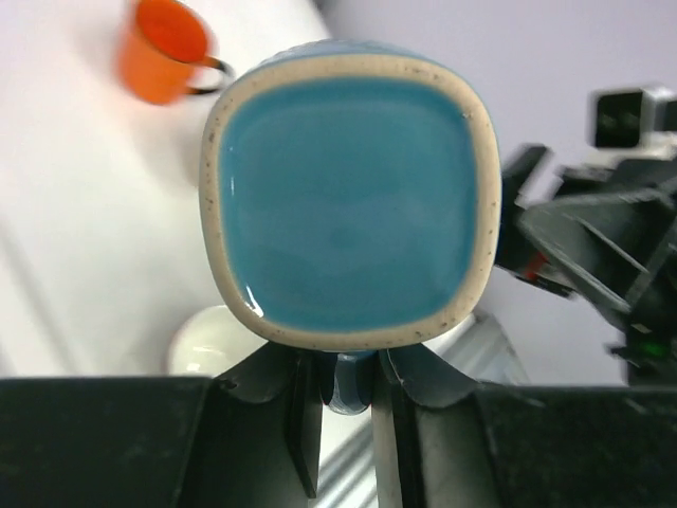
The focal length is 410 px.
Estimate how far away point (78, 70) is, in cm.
45.0
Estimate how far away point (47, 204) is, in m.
0.387
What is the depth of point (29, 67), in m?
0.419
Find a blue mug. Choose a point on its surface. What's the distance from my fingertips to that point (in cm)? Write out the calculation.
Where the fingertips would meet: at (346, 308), depth ≈ 14.9 cm
Blue mug: at (351, 171), depth ≈ 7.8 cm
Forward = object depth - fingertip depth = 7.8 - 14.9 = -7.1 cm
Right of the fingertips ≈ 0.1 cm
Down from the fingertips ≈ -3.5 cm
Distance = sqrt(forward^2 + right^2 + down^2) = sqrt((-7.1)^2 + 0.1^2 + (-3.5)^2) = 7.9 cm
